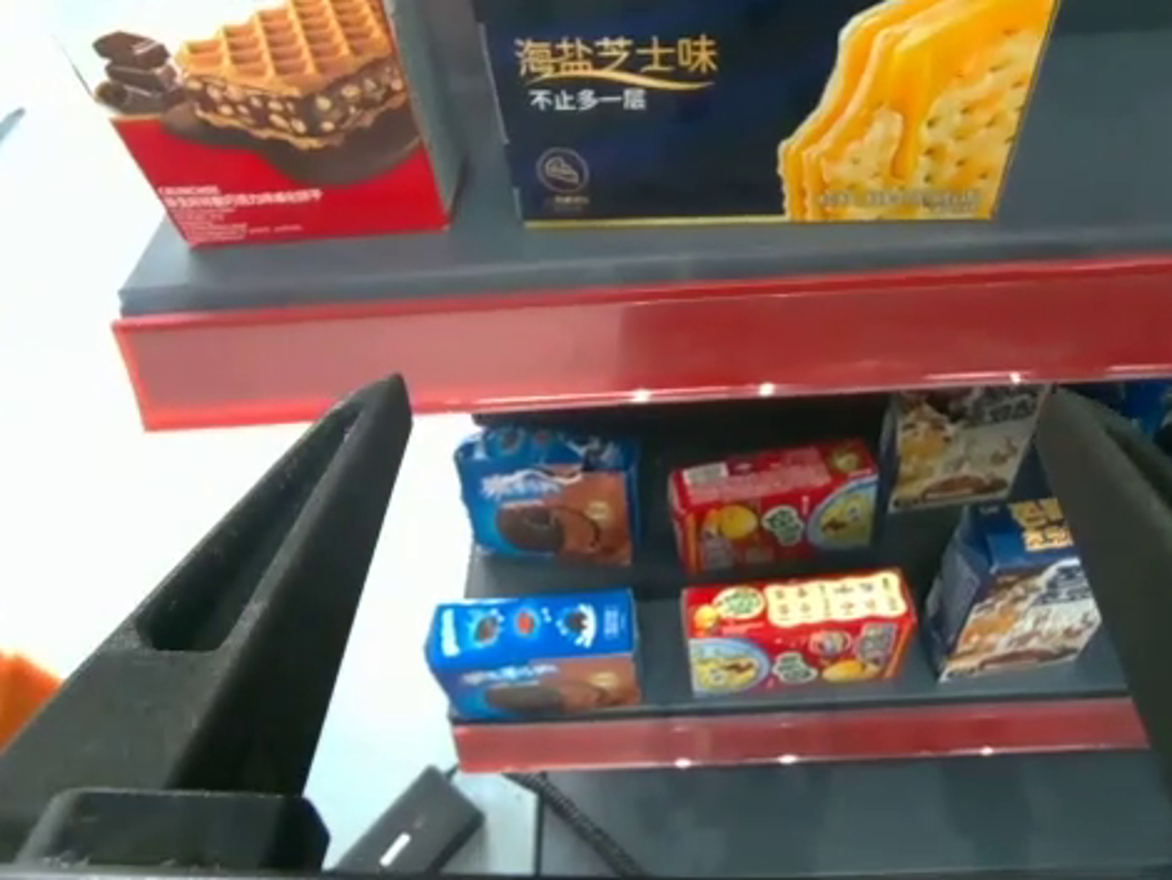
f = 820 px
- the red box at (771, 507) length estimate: 15.1 cm.
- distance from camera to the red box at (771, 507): 60.8 cm.
